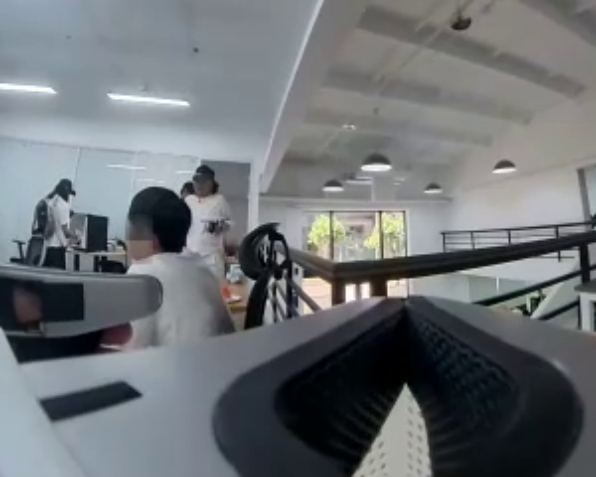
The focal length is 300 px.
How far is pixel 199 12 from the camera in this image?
10.328 feet

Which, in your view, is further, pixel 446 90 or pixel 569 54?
pixel 446 90

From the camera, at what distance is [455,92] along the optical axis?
14.254 feet

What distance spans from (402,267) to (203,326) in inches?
26.95

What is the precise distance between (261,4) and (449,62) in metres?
2.769

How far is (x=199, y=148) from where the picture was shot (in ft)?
17.411

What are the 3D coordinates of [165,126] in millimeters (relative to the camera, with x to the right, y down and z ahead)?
(-2375, -1786, 5141)

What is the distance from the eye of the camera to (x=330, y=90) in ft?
15.242

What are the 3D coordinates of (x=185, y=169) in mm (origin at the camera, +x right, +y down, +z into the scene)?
(-1991, -1103, 5384)

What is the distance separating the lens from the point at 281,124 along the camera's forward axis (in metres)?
2.891

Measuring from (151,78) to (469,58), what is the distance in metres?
5.298

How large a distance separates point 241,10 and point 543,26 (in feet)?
12.637

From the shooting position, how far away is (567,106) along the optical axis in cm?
381.7

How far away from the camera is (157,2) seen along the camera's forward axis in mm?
2989

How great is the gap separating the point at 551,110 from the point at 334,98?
4494mm

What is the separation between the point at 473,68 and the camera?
347.0 cm

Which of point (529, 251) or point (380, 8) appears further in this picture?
point (380, 8)

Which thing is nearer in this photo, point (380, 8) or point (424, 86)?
point (380, 8)

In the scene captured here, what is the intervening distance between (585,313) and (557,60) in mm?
4252

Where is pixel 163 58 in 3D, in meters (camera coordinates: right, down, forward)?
(-2.268, -2.579, 4.274)

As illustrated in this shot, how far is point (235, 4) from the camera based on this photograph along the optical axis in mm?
2940

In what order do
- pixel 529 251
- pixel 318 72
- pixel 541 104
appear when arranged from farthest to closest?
pixel 541 104 → pixel 318 72 → pixel 529 251

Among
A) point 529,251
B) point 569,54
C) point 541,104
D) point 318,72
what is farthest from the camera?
point 541,104
